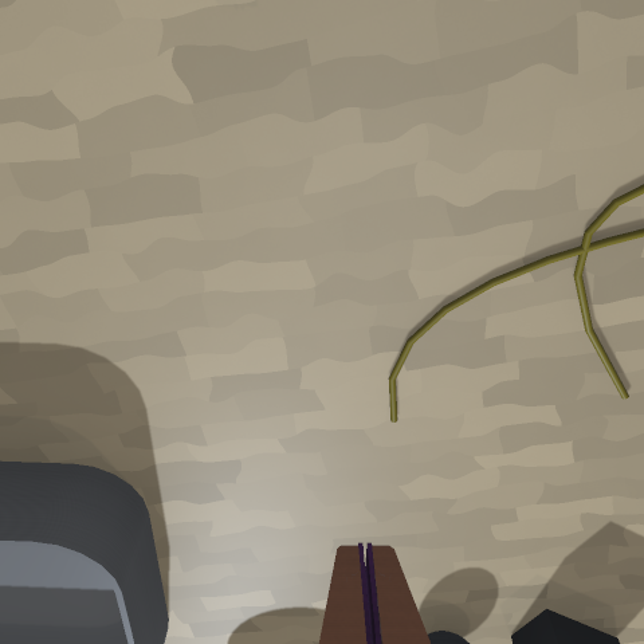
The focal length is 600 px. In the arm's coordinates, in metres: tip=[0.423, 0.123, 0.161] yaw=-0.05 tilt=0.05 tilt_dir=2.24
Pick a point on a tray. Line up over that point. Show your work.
Tray: at (16, 577)
Going straight down, the gripper lands at: (350, 268)
Offset right in the picture ≈ -0.179 m
Offset up in the picture ≈ -0.189 m
Picture right, in the arm's axes = (cos(yaw), sin(yaw)) = (cos(-0.05), sin(-0.05)) = (0.999, -0.050)
Picture up, in the arm's axes = (-sin(yaw), cos(yaw)) = (0.050, 0.999)
Move = offset right × picture right + offset up × picture up = -0.179 × (0.999, -0.050) + (-0.189) × (0.050, 0.999) = (-0.188, -0.180) m
Goal = tip + move = (0.423, 0.123) + (-0.188, -0.180) = (0.235, -0.057) m
Length of the move = √((-0.188)² + (-0.180)²) = 0.260 m
Lined up to begin with (within 0.02 m)? 0.260 ≥ 0.02, so no
